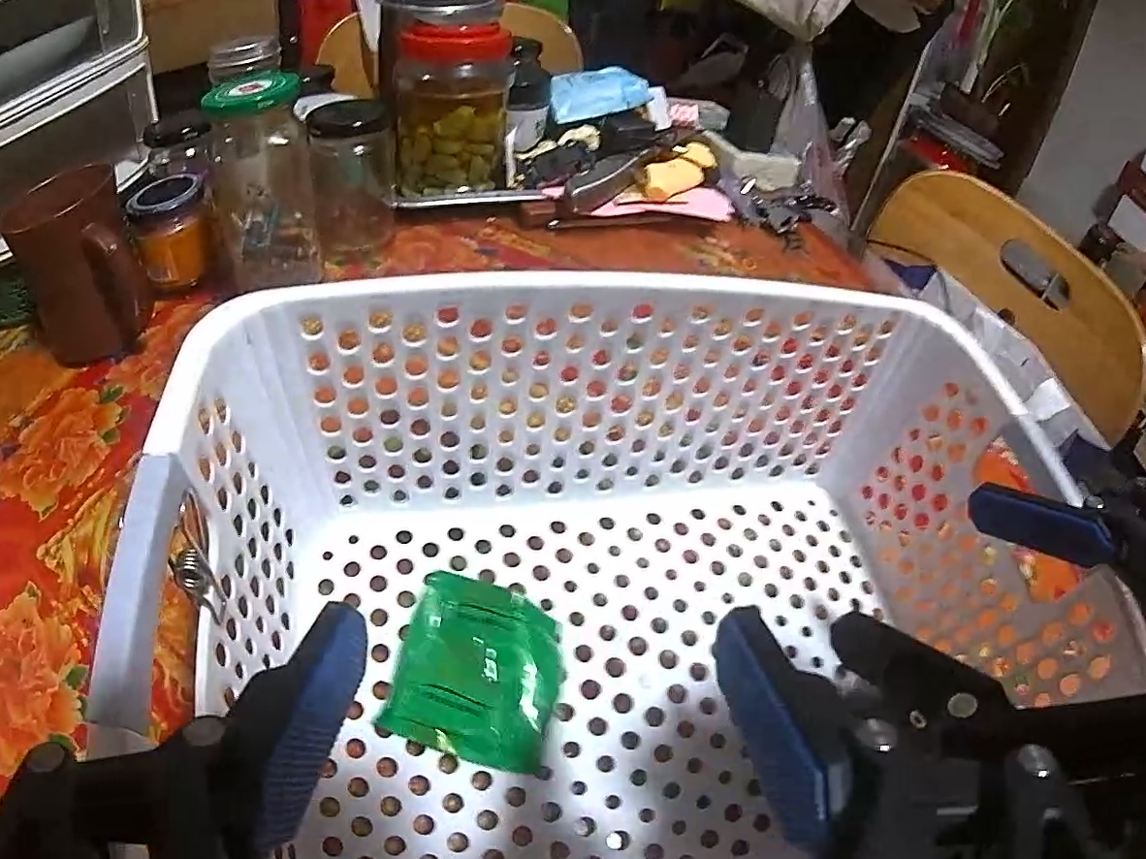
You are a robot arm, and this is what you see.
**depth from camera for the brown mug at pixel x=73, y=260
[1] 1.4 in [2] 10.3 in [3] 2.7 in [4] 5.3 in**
[2]

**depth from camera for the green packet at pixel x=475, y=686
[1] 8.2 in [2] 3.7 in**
[1]

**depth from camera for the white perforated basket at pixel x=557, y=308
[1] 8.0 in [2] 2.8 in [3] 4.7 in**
[1]

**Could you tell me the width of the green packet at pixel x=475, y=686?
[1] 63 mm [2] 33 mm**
[1]

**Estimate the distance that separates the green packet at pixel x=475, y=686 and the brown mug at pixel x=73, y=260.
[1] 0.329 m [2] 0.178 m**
[1]

